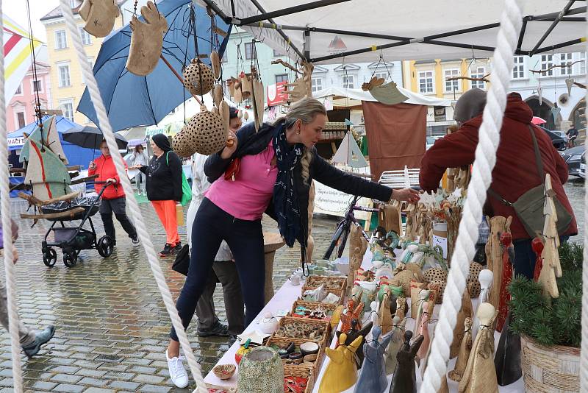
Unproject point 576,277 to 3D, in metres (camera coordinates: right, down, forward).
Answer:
(0.81, 0.23, 1.40)

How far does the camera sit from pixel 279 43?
11.6 ft

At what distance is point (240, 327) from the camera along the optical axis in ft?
10.5

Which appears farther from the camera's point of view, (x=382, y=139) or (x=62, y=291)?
(x=382, y=139)

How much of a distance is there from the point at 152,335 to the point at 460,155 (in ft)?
8.79

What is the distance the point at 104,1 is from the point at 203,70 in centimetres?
50

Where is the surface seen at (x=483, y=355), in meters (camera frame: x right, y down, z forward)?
(0.51, 0.43, 1.31)

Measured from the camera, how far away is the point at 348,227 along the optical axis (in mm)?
3525

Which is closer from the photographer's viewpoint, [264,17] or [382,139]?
[264,17]

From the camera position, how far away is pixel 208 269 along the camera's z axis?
249 centimetres

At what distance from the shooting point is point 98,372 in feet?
10.1

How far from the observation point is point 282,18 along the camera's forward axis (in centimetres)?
363

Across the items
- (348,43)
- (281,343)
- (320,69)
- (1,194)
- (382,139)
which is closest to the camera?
(1,194)

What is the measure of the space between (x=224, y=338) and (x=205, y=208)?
1.46 m

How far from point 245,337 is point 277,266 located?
11.1ft

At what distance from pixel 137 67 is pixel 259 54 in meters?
25.8

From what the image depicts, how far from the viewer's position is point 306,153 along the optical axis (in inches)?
94.9

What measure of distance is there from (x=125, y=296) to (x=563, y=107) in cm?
2930

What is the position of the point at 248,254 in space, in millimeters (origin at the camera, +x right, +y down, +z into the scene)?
(-228, 287, 2424)

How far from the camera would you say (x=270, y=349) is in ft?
5.00

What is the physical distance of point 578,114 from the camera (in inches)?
1058

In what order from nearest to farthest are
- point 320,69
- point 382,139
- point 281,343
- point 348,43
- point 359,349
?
point 359,349 < point 281,343 < point 348,43 < point 382,139 < point 320,69

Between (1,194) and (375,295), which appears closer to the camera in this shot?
(1,194)
